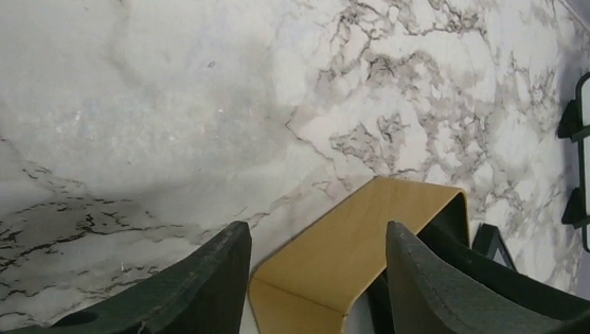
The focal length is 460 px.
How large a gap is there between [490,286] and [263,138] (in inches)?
4.59

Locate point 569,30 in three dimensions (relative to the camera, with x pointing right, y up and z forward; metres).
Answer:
(0.333, 0.166, 0.526)

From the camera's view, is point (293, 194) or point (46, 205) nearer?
point (46, 205)

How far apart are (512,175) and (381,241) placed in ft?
0.96

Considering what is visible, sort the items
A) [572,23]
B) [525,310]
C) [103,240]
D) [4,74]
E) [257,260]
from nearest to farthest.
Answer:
[525,310]
[4,74]
[103,240]
[257,260]
[572,23]

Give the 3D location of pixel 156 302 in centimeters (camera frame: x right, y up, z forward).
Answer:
(-2.5, -2.4, 8.4)

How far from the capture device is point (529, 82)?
44.0cm

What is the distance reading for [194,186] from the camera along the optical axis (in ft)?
0.58

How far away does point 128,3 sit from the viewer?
0.15 m

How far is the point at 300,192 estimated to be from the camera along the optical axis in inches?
8.59

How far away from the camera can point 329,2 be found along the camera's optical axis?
0.22 metres

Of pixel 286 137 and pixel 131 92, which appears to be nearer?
pixel 131 92

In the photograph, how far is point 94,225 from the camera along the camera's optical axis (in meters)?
0.15

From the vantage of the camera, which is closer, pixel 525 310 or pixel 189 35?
pixel 525 310

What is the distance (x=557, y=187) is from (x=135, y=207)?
566mm

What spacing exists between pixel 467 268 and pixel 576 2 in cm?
49.1

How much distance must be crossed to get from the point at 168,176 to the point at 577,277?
80.2 centimetres

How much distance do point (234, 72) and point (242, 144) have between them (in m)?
0.03

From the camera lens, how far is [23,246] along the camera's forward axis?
138mm

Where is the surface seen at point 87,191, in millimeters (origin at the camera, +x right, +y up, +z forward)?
(-64, -8, 149)

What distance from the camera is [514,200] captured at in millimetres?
448

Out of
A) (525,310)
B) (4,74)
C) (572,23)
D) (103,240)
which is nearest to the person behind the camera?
(525,310)

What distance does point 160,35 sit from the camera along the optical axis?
16.0 centimetres
